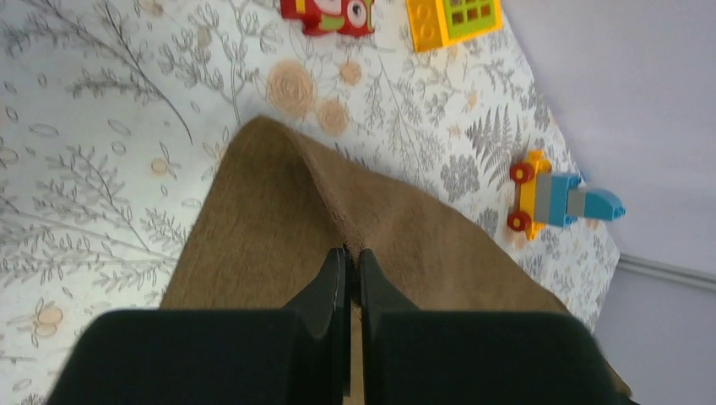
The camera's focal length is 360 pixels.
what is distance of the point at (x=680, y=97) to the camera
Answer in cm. I'd estimate 39.7 cm.
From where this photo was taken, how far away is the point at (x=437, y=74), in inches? 13.9 in or so.
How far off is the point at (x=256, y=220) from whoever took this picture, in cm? Roughly 24.4 cm from the viewpoint.
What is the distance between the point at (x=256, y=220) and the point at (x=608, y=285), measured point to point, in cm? Approximately 86.4 cm.
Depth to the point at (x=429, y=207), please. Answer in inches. Depth: 12.6 in.
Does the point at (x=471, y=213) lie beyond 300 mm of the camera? Yes
